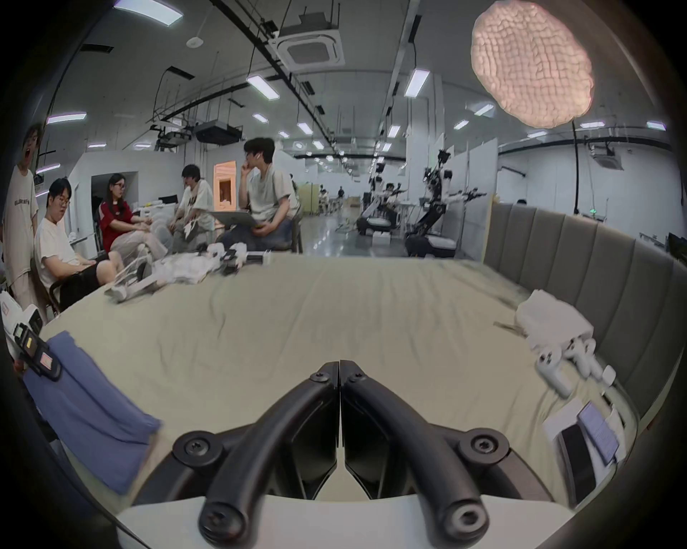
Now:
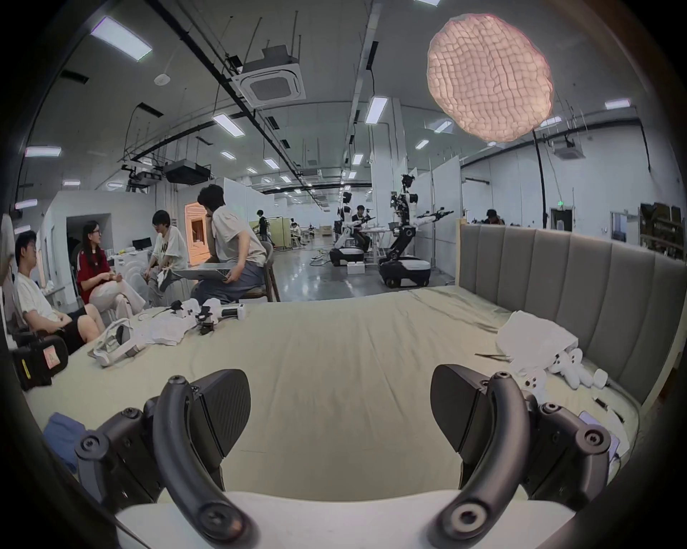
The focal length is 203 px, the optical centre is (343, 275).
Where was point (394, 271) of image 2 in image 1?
[419, 245]
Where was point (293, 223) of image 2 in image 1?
[322, 190]
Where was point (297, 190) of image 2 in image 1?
[329, 157]
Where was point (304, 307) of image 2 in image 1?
[330, 260]
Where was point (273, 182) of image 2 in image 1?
[305, 147]
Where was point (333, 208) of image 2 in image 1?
[364, 180]
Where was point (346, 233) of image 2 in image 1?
[375, 203]
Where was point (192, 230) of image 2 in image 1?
[220, 190]
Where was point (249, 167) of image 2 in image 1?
[281, 131]
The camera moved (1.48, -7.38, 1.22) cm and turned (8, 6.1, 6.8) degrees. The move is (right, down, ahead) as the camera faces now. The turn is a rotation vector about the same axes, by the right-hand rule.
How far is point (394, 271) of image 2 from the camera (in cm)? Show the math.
Same point in image 1: (419, 245)
Lens distortion: small
Corrected for the turn = (419, 245) rotated by (-8, -6.1, -6.8) degrees = (392, 267)
Parallax in y = 267 - 271 = -4 px, too small to triangulate
Depth by eye ≈ 255.2 cm
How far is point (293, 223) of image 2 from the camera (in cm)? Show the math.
Same point in image 1: (322, 190)
Lens distortion: small
Corrected for the turn = (322, 190) rotated by (-8, -6.1, -6.8) degrees = (293, 225)
Parallax in y = 225 - 223 = 2 px, too small to triangulate
Depth by eye ≈ 707.6 cm
